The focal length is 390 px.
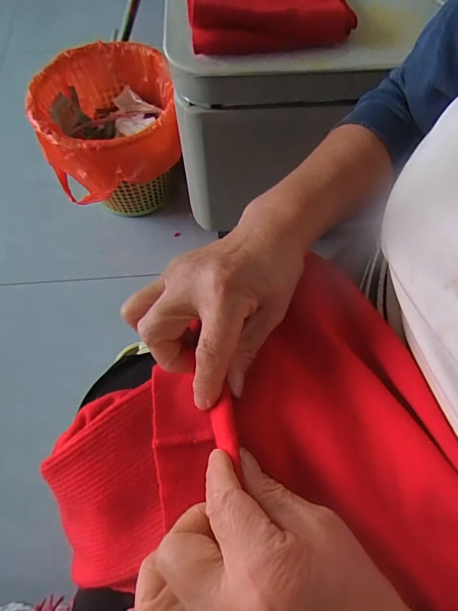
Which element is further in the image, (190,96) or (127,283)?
(127,283)

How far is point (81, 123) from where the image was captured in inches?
34.71

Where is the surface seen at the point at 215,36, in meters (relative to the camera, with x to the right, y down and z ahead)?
(-0.016, -0.325, 0.470)

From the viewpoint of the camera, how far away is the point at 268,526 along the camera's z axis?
17.2cm

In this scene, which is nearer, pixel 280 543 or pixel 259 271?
pixel 280 543

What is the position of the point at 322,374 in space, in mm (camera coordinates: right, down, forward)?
(62, 45, 255)

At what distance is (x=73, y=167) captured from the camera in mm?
743

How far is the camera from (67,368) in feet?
2.559

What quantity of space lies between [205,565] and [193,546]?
0.033 feet

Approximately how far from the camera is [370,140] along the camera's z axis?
30.2 centimetres

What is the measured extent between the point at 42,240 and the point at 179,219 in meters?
0.333

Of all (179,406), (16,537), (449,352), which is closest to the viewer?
(449,352)

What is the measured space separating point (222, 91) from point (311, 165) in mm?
270

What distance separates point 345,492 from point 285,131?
515mm

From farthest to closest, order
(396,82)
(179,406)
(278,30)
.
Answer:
(278,30) > (396,82) > (179,406)

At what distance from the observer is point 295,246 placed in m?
0.260

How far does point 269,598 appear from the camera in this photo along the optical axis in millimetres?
152

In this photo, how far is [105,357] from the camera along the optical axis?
0.787 m

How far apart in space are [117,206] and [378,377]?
797 mm

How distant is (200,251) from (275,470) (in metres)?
0.144

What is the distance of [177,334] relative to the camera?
0.779 feet

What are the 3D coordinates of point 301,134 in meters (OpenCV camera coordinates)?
(0.110, -0.260, 0.592)

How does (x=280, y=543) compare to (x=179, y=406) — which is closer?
(x=280, y=543)
